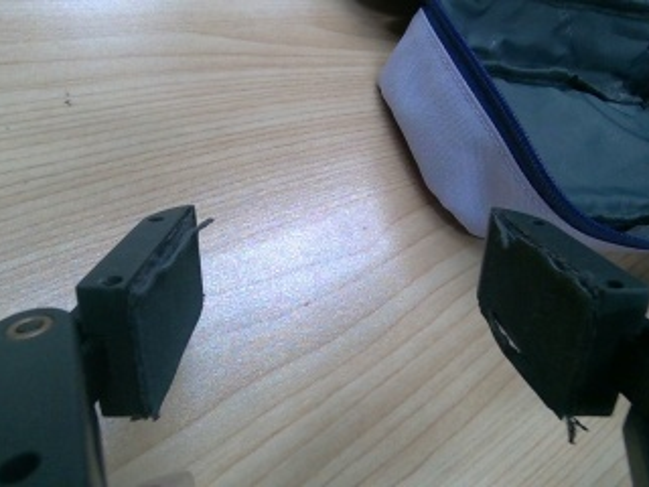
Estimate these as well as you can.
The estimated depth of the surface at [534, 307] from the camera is 8.1 cm.
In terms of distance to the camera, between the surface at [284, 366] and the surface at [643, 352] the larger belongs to the surface at [284, 366].
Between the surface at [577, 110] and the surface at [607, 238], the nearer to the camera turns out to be the surface at [607, 238].
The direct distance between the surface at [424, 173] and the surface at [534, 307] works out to 10.3 cm.
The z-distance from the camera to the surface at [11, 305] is 11.1 cm.
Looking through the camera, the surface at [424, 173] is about 17.6 cm away.
